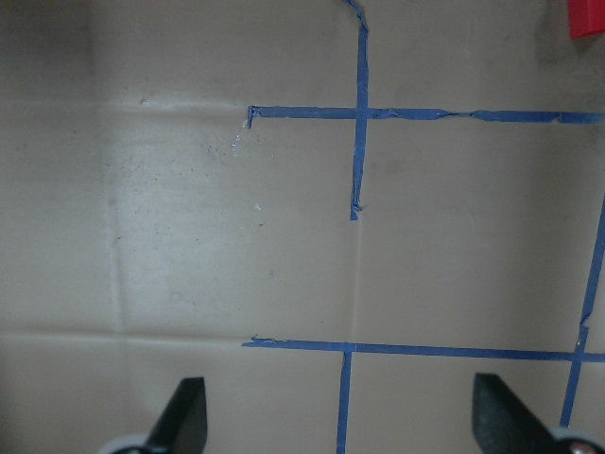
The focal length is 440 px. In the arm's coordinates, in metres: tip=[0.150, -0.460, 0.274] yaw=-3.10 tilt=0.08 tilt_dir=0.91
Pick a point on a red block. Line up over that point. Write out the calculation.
Red block: at (584, 18)
Where the gripper would land: (332, 234)
Offset right in the picture ≈ 0.209 m
Offset up in the picture ≈ 0.185 m
Picture right, in the arm's axes = (cos(yaw), sin(yaw)) = (cos(-3.10), sin(-3.10)) = (-0.999, -0.042)
Picture up, in the arm's axes = (-sin(yaw), cos(yaw)) = (0.042, -0.999)
Move = offset right × picture right + offset up × picture up = 0.209 × (-0.999, -0.042) + 0.185 × (0.042, -0.999) = (-0.201, -0.194) m
Goal = tip + move = (0.150, -0.460) + (-0.201, -0.194) = (-0.051, -0.654) m
Length of the move = √((-0.201)² + (-0.194)²) = 0.279 m
Lined up already (within 0.02 m)? 0.279 ≥ 0.02, so no
